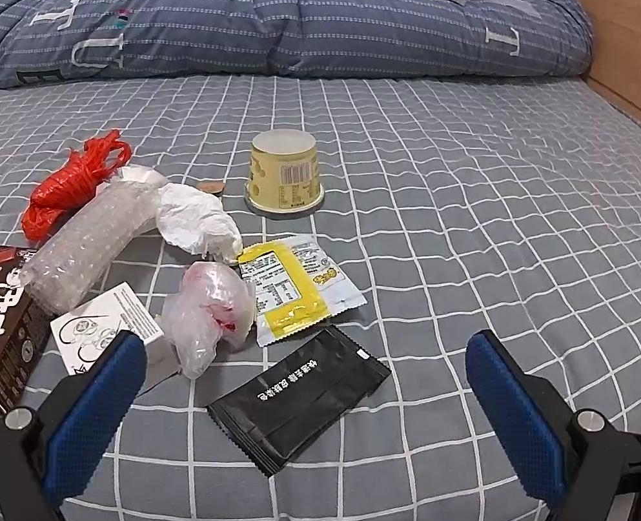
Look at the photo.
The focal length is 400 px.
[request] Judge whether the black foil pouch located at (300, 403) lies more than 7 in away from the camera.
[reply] Yes.
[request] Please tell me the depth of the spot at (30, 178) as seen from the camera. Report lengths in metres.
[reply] Roughly 0.439 m.
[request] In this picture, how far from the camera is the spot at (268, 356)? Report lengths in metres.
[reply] Roughly 0.281 m.
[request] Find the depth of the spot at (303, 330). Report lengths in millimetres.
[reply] Roughly 304 mm.
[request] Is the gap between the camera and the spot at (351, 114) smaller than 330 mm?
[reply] No.
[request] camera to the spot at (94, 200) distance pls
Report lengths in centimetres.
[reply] Roughly 30.4 cm.
